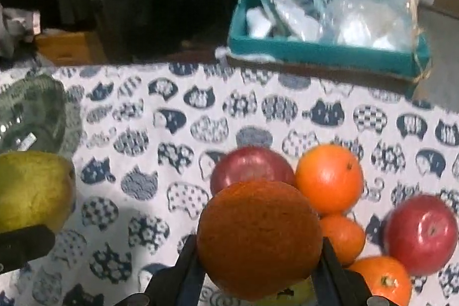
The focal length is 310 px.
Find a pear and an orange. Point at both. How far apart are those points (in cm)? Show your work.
Pear: pixel (17, 189), depth ≈ 12.0 cm
Orange: pixel (329, 177), depth ≈ 25.5 cm
Offset in the image plane ≈ 18.2 cm
Depth offset = 25.5 - 12.0 = 13.5 cm
Straight-line distance = √(offset in the image plane² + depth offset²) = √(18.2² + 13.5²) = 22.7 cm
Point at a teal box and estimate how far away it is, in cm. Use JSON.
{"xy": [335, 56], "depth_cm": 46.8}
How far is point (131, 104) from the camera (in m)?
0.347
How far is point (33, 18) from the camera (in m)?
0.763
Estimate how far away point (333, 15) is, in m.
0.481
